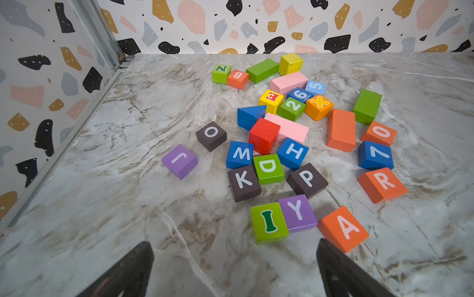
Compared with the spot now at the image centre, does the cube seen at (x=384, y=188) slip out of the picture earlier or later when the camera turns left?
earlier
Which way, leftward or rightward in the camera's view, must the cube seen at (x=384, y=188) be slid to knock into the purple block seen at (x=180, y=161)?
leftward
